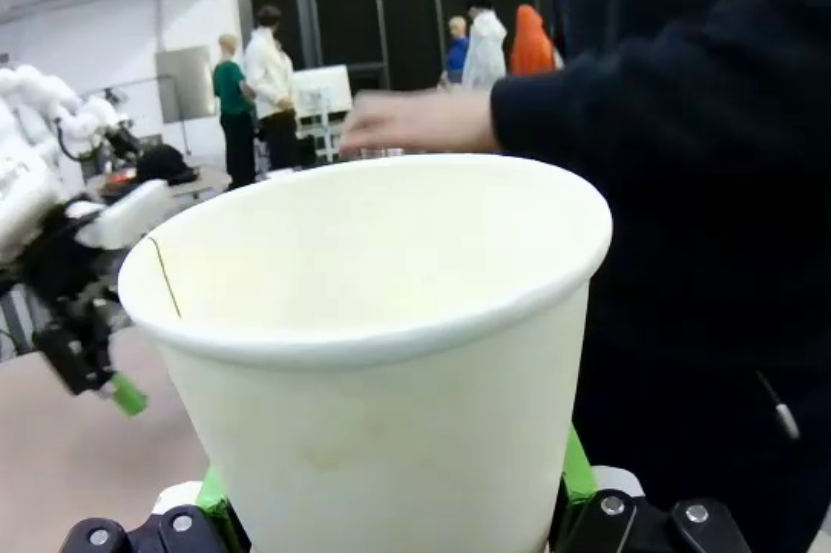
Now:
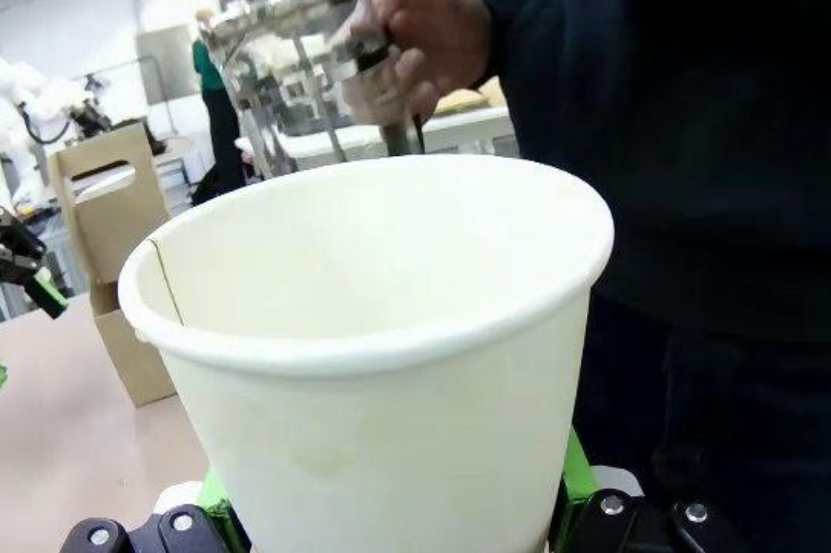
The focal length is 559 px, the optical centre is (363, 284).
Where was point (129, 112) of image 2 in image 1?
[145, 129]
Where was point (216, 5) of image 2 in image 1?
[237, 29]
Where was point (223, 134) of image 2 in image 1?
[238, 158]
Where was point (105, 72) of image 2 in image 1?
[123, 87]
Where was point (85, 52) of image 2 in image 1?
[104, 66]
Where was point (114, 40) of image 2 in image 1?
[134, 56]
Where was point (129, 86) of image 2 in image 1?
[146, 103]
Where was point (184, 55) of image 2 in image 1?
[203, 77]
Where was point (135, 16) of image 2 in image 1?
[157, 33]
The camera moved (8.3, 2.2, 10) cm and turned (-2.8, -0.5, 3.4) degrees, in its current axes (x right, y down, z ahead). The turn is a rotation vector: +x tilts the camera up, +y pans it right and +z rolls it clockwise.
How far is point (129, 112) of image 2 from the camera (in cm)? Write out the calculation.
Match in image 1: (145, 129)
Lens distortion: too large to triangulate
Estimated depth ≈ 555.2 cm
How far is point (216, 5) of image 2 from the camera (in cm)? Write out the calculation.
Match in image 1: (237, 29)
Lens distortion: too large to triangulate
Estimated depth ≈ 559.4 cm
